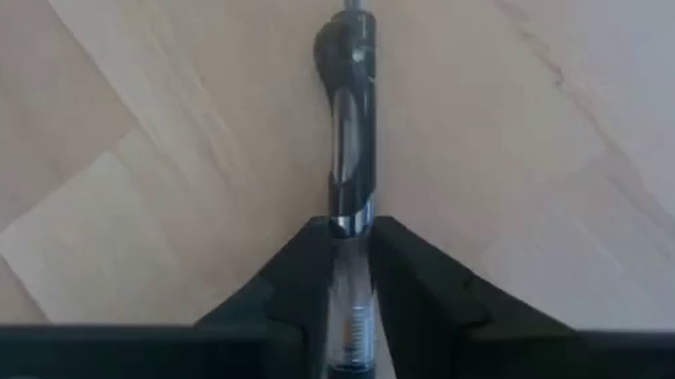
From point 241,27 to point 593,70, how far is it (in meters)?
0.083

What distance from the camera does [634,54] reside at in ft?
0.350

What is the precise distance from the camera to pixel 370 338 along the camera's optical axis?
0.093 m

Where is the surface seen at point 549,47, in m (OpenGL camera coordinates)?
(0.050, 0.034, -0.105)

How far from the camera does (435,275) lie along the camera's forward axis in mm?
79

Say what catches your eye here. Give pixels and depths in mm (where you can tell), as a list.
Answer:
- black pen [347,83]: 91 mm
- clear barrel [351,292]

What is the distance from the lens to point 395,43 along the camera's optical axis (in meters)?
0.102

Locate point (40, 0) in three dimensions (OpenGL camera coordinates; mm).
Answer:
(-70, 44, -96)

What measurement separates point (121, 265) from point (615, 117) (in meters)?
0.118

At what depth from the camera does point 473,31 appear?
0.104 meters

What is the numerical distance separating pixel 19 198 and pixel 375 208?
0.080m

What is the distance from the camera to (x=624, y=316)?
0.103 meters

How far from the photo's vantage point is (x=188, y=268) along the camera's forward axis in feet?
0.313

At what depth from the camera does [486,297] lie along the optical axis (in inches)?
2.84

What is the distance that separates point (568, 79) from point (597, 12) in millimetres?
18
